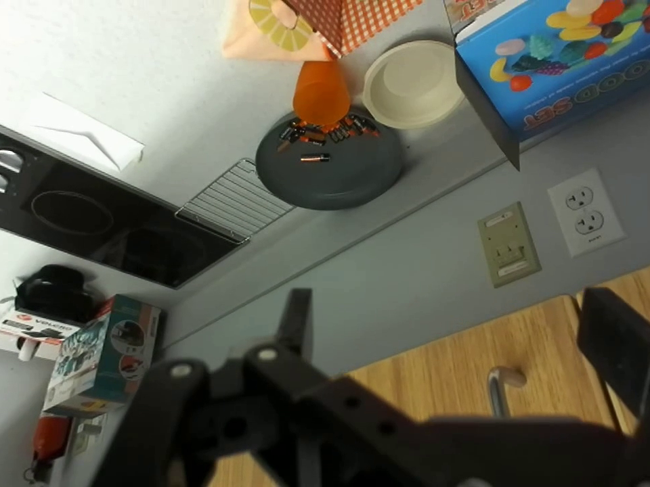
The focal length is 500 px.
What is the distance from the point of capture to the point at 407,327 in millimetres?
782

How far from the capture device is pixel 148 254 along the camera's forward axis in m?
1.15

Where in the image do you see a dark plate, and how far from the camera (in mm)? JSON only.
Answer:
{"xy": [338, 184], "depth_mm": 914}

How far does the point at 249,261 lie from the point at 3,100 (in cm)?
56.3

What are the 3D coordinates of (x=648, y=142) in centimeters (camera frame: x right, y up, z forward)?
(41.1, 12.9, 61.5)

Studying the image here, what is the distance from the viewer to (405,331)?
2.571 ft

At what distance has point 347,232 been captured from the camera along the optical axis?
3.194 ft

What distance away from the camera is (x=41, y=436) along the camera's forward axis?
4.818ft

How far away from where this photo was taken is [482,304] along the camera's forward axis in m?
0.70

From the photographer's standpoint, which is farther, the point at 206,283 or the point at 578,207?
the point at 206,283

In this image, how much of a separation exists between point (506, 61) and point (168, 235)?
2.623ft

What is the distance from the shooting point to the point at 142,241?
1.11 metres

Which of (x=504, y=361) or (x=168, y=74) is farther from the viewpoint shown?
(x=168, y=74)

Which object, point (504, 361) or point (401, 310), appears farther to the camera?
point (401, 310)

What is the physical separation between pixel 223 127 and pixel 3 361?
1218 mm

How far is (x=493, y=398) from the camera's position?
23.4cm

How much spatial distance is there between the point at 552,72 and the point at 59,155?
78.3cm

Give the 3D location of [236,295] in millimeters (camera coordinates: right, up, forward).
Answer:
(-206, -121, 1171)
